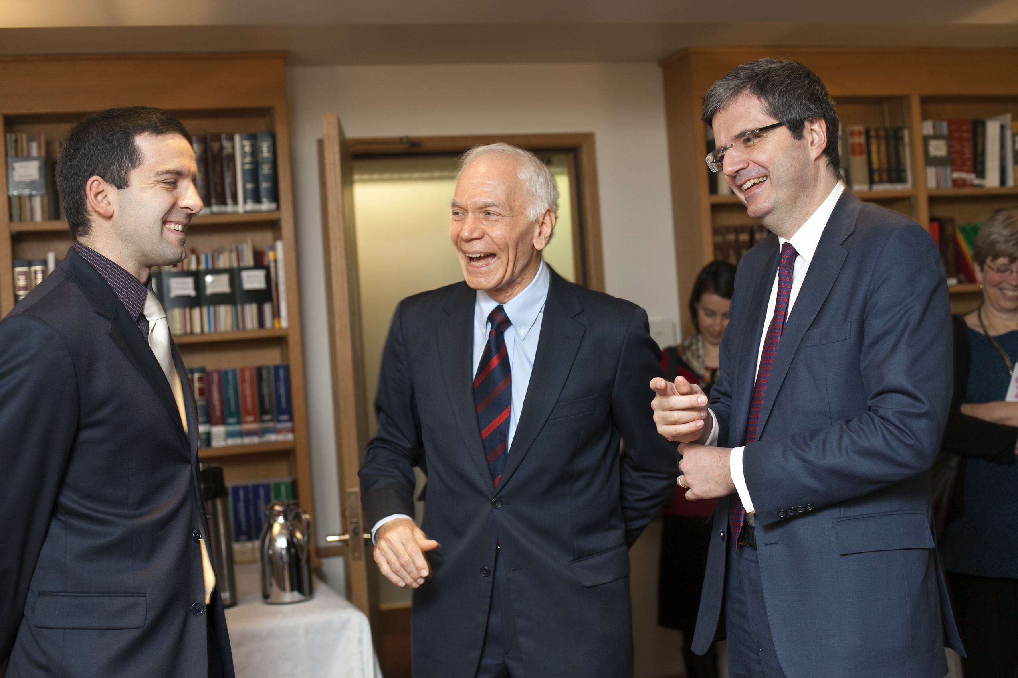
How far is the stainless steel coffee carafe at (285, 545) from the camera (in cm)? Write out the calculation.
Endpoints: (283, 500), (286, 603)
Physical size ≈ 33.6 cm
Size in the image = √((286 − 283)² + (603 − 500)²) = 103 px
Focal length ≈ 810 px
Depth = focal length × physical size ÷ size in the image = 810 × 33.6 ÷ 103 = 264.2 cm
